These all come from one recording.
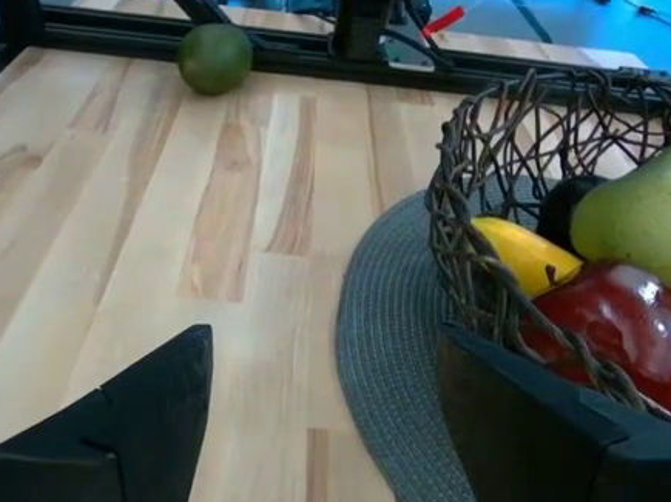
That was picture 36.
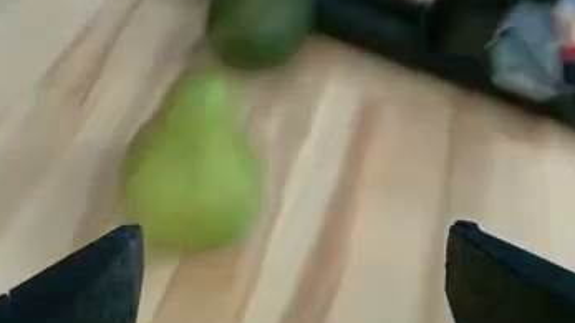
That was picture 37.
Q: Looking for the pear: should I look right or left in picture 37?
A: Left.
